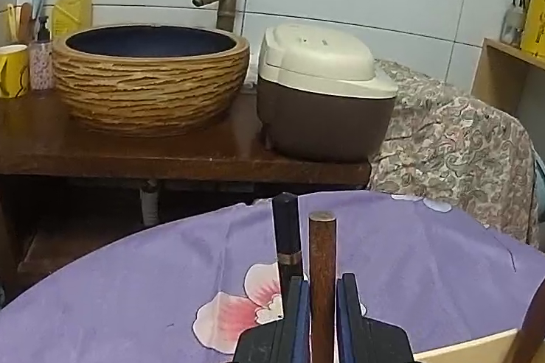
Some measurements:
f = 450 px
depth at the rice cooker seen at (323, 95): 66 centimetres
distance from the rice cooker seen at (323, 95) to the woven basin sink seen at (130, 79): 30 centimetres
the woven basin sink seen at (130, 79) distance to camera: 64 centimetres
